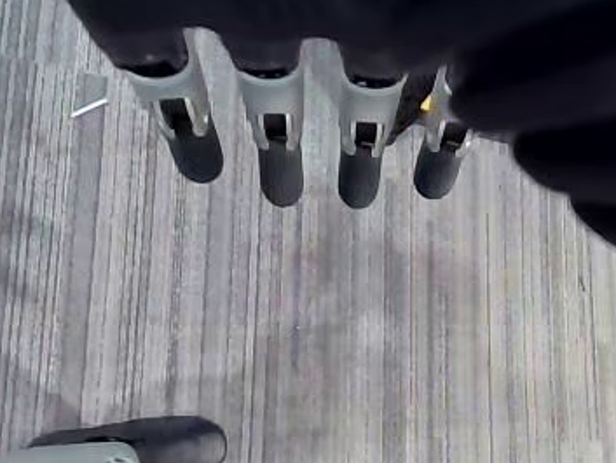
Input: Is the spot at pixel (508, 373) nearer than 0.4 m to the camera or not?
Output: No.
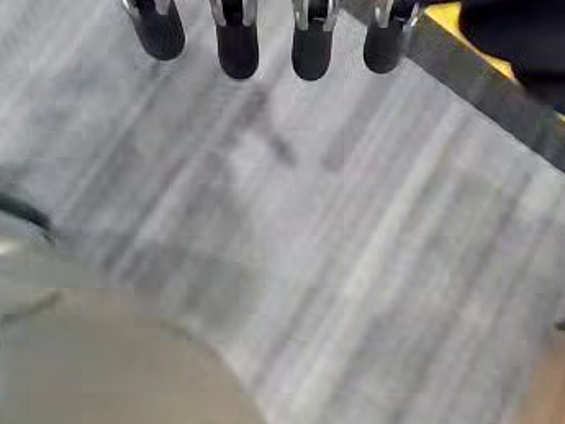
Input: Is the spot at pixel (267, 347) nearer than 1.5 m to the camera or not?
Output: Yes.
